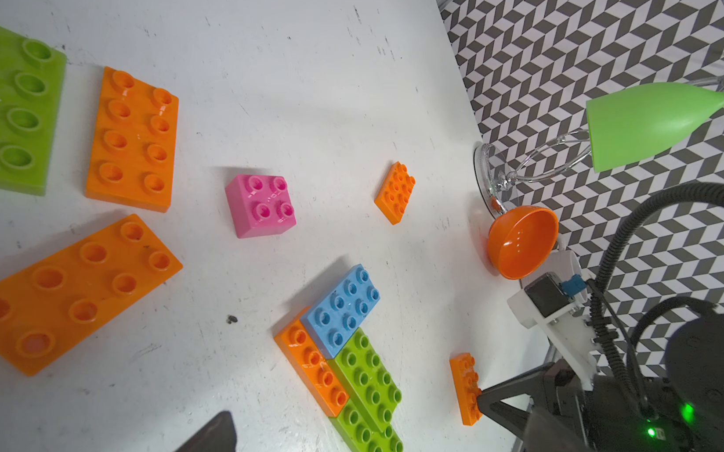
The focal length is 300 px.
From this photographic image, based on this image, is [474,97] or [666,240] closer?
[666,240]

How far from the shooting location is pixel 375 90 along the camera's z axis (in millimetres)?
355

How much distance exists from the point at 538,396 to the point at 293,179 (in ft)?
0.877

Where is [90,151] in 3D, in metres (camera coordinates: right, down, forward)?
(-0.129, -0.032, 0.146)

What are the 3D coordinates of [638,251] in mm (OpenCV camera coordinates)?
(505, 43, 529)

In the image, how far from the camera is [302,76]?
0.271 meters

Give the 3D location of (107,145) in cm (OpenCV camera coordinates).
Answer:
(-11.6, -3.4, 14.1)

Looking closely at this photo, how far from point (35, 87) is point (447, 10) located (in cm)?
73.6

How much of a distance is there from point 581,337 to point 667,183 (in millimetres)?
441

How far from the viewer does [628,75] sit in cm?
51.3

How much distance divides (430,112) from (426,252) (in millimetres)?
217

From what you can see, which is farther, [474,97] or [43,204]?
[474,97]

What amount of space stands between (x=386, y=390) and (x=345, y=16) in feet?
1.192

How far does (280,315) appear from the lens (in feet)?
0.621

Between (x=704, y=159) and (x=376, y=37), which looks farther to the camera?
(x=704, y=159)

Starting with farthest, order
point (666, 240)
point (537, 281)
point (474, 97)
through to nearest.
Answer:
point (474, 97)
point (666, 240)
point (537, 281)

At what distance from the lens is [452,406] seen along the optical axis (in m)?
0.285

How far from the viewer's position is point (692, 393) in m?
0.170

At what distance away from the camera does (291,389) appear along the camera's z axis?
0.587 feet

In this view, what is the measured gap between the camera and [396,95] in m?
0.386

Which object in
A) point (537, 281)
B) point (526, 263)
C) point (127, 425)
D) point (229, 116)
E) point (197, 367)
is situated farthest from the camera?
point (526, 263)

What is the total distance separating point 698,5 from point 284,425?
2.451 feet

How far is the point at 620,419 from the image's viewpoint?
0.665 ft
